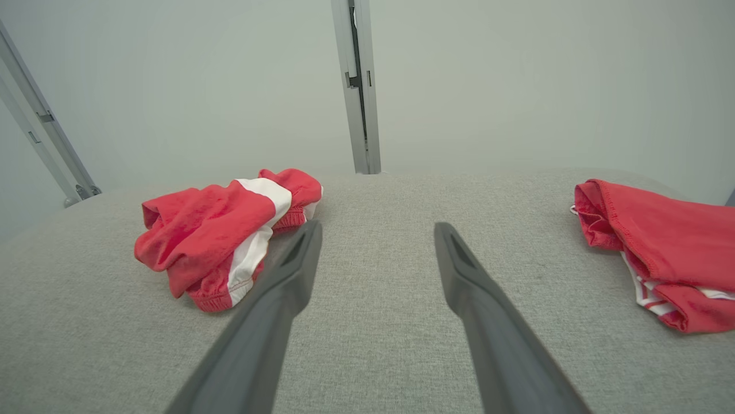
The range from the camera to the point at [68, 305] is 0.276 m.
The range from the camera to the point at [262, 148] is 0.813 m.
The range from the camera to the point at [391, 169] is 0.789 m.
